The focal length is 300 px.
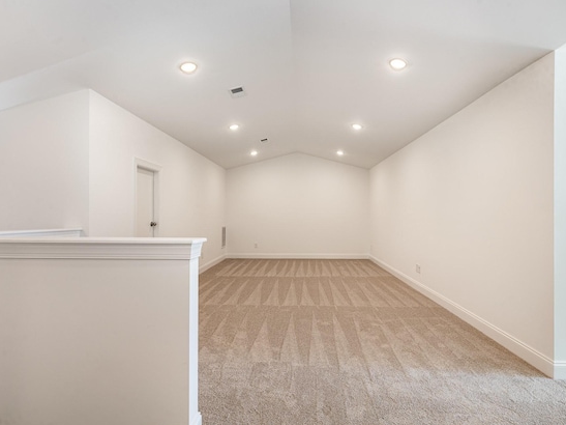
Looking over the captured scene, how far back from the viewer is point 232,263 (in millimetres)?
7370

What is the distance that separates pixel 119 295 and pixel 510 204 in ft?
9.80

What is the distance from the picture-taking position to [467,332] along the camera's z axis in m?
2.94

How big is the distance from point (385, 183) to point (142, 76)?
16.7ft

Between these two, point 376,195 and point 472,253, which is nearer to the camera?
point 472,253

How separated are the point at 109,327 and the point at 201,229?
4939 mm

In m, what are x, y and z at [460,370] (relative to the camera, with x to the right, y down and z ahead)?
(1.33, 1.18, 2.22)

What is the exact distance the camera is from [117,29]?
2276mm

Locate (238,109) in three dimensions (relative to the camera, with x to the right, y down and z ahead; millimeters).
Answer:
(-618, -1451, 4308)

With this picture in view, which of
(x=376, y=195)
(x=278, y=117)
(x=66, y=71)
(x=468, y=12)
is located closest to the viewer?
(x=468, y=12)

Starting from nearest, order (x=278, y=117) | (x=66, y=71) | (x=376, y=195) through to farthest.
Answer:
(x=66, y=71) → (x=278, y=117) → (x=376, y=195)

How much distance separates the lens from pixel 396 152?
5.78 meters

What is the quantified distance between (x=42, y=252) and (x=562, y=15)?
10.9 feet

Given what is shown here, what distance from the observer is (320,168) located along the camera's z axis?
8.17 m

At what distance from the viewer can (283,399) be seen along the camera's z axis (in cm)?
191

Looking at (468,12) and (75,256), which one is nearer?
(75,256)

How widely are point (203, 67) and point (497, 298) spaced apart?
139 inches

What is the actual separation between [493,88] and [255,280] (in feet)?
14.2

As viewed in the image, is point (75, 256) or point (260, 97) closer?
point (75, 256)

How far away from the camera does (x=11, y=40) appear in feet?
6.97

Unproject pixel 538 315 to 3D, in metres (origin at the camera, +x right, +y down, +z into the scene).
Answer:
(1.95, 0.78, 2.23)

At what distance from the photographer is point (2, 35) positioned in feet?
6.74

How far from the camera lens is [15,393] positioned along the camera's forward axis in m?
1.67
